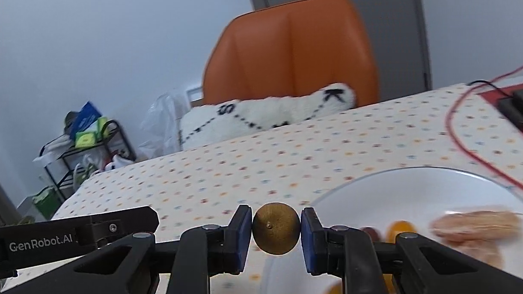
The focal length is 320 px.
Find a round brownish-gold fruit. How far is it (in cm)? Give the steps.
Pixel: (276, 234)
Opposite edges: (276, 202), (276, 255)
Span in pixels = 255 - 202 = 53 px
True span ≈ 2.2 cm
Distance from the camera = focal length × true span / span in pixels = 320 × 2.2 / 53 = 13.3 cm
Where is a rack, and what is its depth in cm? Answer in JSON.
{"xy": [85, 150], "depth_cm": 163.6}
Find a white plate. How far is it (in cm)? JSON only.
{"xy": [432, 197], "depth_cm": 25.0}
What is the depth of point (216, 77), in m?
0.829
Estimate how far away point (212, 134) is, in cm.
76.2
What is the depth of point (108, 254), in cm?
7.6
